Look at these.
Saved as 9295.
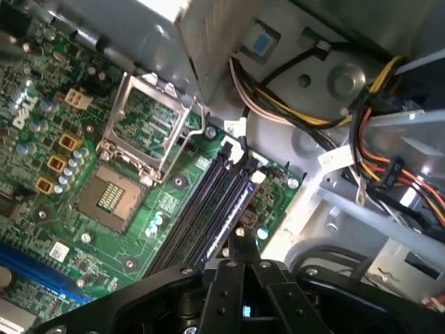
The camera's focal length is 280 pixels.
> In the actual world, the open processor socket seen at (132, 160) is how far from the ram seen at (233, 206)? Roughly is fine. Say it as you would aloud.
Three inches.
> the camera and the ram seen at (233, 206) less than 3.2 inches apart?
No.
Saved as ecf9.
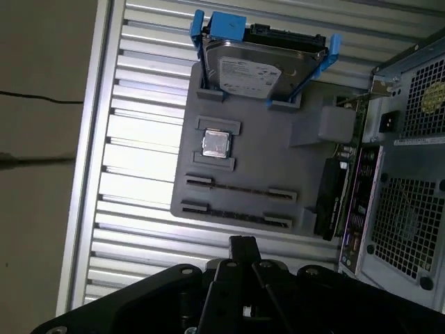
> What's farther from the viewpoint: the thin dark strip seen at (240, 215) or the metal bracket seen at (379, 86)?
The thin dark strip.
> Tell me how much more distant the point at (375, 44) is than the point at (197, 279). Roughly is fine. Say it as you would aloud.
Ten inches.
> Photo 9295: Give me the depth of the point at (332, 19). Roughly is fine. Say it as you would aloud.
Eight inches.
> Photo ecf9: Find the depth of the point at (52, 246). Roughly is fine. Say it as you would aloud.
Forty-seven inches.
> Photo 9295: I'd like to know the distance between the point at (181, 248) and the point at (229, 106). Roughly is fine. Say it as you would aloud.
Four inches.
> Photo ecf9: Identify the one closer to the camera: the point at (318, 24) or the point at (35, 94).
The point at (318, 24).
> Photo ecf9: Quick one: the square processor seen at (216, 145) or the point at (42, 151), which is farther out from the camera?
The point at (42, 151).
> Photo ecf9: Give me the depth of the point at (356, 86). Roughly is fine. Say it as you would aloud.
Fifteen inches.
